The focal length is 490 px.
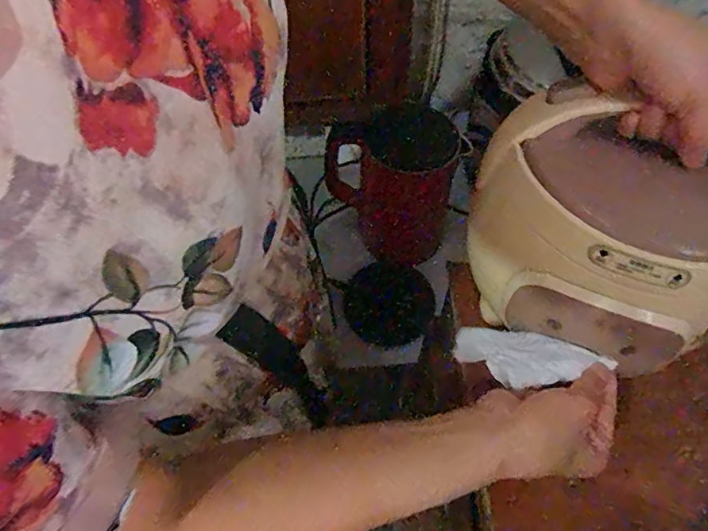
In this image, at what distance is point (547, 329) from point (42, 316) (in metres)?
0.331

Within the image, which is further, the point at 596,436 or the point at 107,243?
the point at 596,436

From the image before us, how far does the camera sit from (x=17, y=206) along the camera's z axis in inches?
6.66

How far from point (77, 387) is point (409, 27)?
707mm

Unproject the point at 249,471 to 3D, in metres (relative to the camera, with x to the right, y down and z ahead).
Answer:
(-0.065, 0.129, 0.320)

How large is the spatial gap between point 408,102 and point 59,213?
0.658 meters

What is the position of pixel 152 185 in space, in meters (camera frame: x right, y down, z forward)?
(-0.085, -0.034, 0.209)

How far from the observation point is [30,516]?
0.202 meters

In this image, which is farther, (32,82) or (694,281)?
(694,281)

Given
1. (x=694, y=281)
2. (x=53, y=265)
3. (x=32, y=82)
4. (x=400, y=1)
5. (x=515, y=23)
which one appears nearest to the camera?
(x=32, y=82)

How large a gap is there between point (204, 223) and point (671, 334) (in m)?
0.326

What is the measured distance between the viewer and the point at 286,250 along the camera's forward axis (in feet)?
1.467

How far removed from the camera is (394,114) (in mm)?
759

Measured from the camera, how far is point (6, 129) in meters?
0.162

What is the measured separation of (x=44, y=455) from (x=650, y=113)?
15.24 inches

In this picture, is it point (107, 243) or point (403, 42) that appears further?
point (403, 42)

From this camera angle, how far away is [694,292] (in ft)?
1.047

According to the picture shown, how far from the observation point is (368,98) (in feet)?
2.503

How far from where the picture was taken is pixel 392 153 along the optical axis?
0.768 meters

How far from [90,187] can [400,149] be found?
61.5 cm

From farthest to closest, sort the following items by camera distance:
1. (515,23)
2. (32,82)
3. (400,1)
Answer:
(515,23), (400,1), (32,82)

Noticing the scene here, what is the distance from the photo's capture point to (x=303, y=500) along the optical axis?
317 millimetres

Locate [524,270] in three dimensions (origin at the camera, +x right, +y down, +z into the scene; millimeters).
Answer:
(134, 4, 379)
